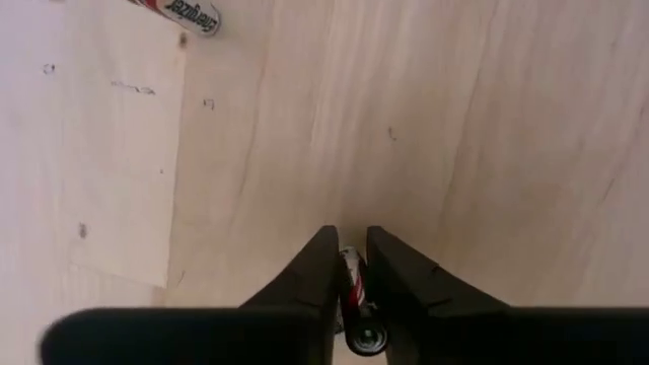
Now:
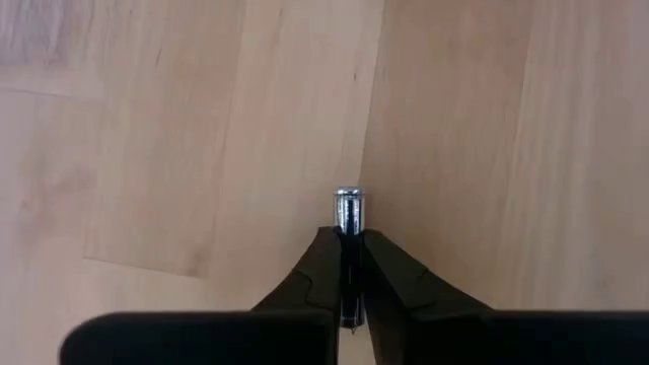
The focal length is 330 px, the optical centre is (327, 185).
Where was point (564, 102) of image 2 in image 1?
out of view
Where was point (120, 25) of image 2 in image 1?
out of view
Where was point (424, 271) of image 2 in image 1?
on the gripper
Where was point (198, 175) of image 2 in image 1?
out of view
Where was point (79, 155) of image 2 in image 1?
out of view
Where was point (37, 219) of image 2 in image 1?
out of view
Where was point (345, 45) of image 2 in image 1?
out of view
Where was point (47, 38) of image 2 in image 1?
out of view
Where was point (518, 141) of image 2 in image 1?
out of view
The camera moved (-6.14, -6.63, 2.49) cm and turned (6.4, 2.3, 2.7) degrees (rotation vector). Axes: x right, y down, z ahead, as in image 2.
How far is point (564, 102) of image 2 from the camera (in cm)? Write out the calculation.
Same point in image 1: out of view, so can't triangulate
Depth by eye: about 7.6 cm
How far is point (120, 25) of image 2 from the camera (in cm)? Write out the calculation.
Same point in image 1: out of view, so can't triangulate
Depth by eye: about 8.6 cm
